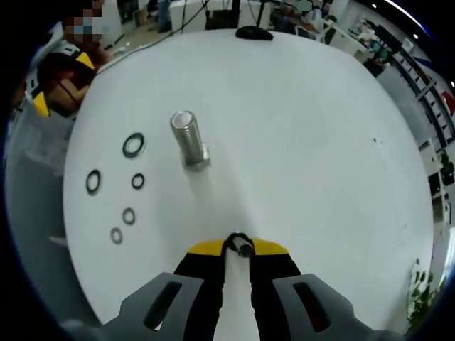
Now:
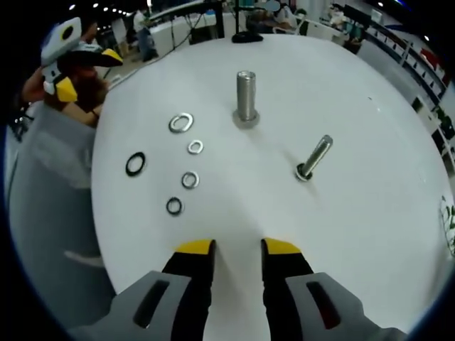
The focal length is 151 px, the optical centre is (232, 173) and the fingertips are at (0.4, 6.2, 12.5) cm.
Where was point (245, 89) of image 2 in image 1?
[186, 138]
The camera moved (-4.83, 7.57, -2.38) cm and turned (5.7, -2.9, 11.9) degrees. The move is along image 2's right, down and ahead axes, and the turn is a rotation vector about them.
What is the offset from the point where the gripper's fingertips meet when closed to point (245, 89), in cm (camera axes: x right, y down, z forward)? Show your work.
In image 1: (186, 138)
Lens distortion: too large to triangulate
Depth by eye ~ 13.2 cm
Right of the camera ~ 1.3 cm
Down from the camera ~ -8.3 cm
Offset = (right, down, depth) - fingertips = (1.3, -8.3, 13.2) - (0.4, 6.2, 12.5) = (0.9, -14.5, 0.7) cm
Between the fingers? no
